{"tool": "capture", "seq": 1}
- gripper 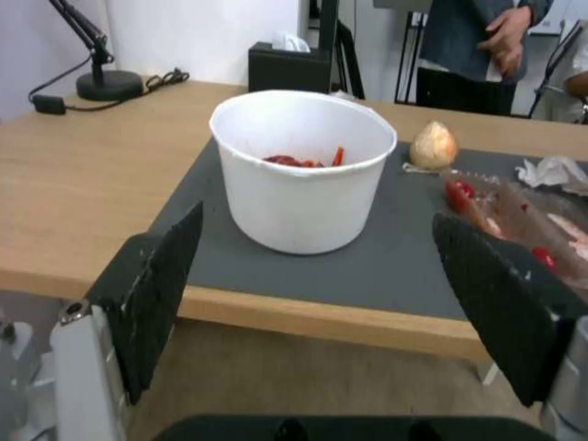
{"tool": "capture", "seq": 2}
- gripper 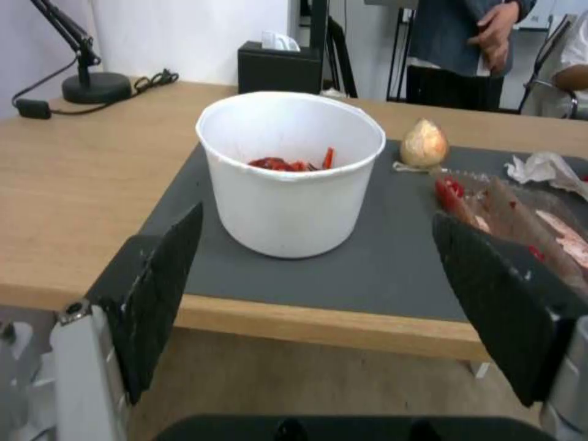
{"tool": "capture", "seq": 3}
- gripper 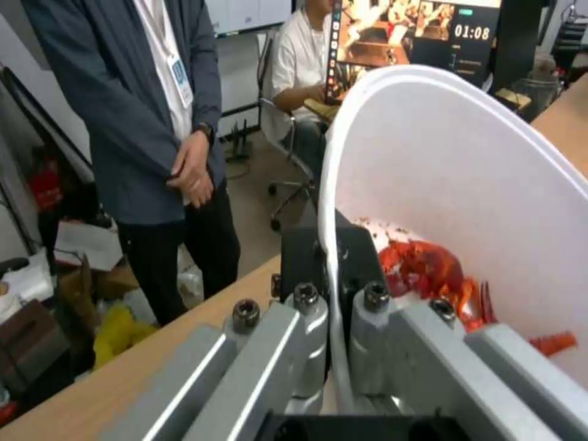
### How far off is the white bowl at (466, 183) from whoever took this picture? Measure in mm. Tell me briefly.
221 millimeters, roughly.

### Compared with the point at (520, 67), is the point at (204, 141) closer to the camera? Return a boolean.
true

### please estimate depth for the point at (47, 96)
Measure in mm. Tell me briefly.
About 2070 millimeters from the camera.

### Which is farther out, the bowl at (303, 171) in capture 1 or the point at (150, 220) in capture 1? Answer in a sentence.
It's the point at (150, 220) in capture 1.

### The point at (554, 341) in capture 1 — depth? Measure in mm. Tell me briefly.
70 millimeters or so.

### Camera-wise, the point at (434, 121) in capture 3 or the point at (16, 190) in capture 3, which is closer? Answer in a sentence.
The point at (434, 121) in capture 3 is closest.

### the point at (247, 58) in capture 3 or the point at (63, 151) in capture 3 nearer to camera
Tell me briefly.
The point at (63, 151) in capture 3.

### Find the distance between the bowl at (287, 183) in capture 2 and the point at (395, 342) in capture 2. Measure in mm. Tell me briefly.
~156 millimeters

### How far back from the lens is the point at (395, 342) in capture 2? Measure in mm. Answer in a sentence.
The point at (395, 342) in capture 2 sits about 290 millimeters away.

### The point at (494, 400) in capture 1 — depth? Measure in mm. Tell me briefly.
1111 millimeters or so.

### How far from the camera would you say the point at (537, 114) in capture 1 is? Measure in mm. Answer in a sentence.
Its depth is about 1950 millimeters.

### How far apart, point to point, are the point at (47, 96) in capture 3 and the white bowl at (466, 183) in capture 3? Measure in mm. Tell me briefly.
Just about 2694 millimeters.

